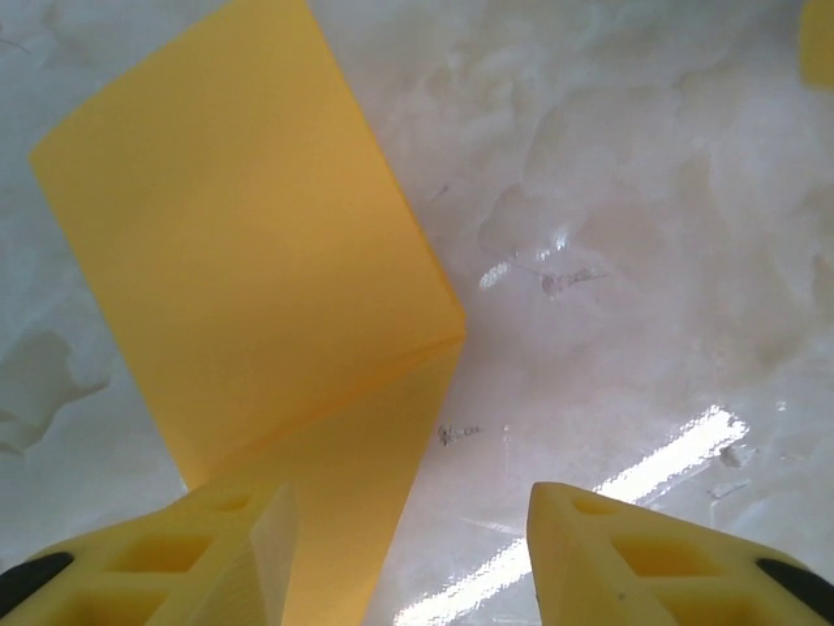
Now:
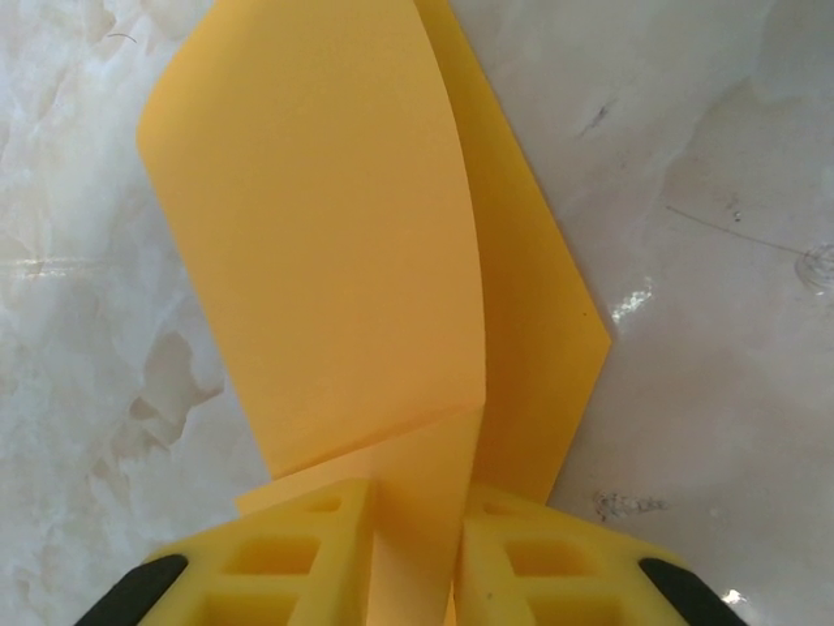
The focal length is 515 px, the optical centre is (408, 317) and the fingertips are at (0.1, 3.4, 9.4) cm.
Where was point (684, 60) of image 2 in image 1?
[488, 167]
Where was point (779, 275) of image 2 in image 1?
[535, 288]
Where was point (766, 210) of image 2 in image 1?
[529, 252]
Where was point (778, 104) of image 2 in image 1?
[533, 198]
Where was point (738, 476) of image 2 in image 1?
[518, 404]
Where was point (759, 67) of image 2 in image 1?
[524, 177]
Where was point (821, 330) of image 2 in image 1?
[553, 318]
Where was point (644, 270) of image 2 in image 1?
[469, 282]
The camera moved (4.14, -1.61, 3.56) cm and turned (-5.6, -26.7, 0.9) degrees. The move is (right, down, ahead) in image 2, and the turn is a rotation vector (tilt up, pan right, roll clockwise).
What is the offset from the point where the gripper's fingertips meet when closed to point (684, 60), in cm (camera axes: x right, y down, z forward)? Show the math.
Same point in image 1: (488, 167)
Lens distortion: small
With the camera's turn undone = (488, 167) rotated by (5.6, 26.7, -0.9) degrees = (782, 66)
Parallax in x = 782 - 684 = 98 px
Pixels from centre = 782 - 408 = 374 px
Depth = (focal length × move right - pixels from centre × move ahead) / parallax = (515 × 4.14 - 374 × 3.56) / 98 = (2132.1 - 1331.44) / 98 = 800.66 / 98 = 8.2 cm
Right of the camera = (x - centre x) × depth / focal length = (684 - 408) × 8.2 / 515 = 4.4 cm
Down from the camera = (y - centre y) × depth / focal length = (60 - 317) × 8.2 / 515 = -4.1 cm
Offset = (right, down, depth) - fingertips = (4.4, -4.1, 8.2) - (0.1, 3.4, 9.4) = (4.3, -7.5, -1.2) cm
Between the fingers? no
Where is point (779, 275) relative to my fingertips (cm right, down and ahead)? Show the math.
Same point in image 1: (535, 288)
Lens distortion: small
With the camera's turn undone = (535, 288) rotated by (5.6, 26.7, -0.9) degrees = (852, 216)
Parallax in x = 852 - 779 = 73 px
Pixels from centre = 852 - 408 = 444 px
Depth = (focal length × move right - pixels from centre × move ahead) / parallax = (515 × 4.14 - 444 × 3.56) / 73 = (2132.1 - 1580.64) / 73 = 551.46 / 73 = 7.6 cm
Right of the camera = (x - centre x) × depth / focal length = (779 - 408) × 7.6 / 515 = 5.5 cm
Down from the camera = (y - centre y) × depth / focal length = (275 - 317) × 7.6 / 515 = -0.6 cm
Offset = (right, down, depth) - fingertips = (5.5, -0.6, 7.6) - (0.1, 3.4, 9.4) = (5.4, -4.0, -1.8) cm
Between the fingers? no
